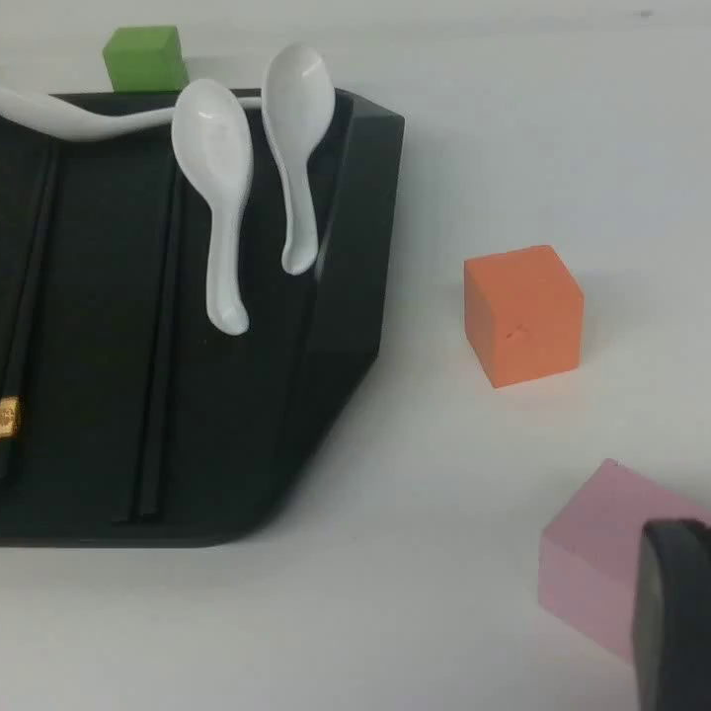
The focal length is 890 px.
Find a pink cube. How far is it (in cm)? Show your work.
Location: (603, 562)
Edge pixels: (569, 625), (656, 483)
Span in pixels = sqrt((656 - 569)^2 + (625 - 483)^2) = 167 px
Physical span ≈ 4.8 cm
Depth = focal length * physical span / span in pixels = 890 * 4.8 / 167 = 25.6 cm
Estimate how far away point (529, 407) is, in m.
0.327
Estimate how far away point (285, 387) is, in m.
0.331
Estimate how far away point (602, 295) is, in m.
0.369
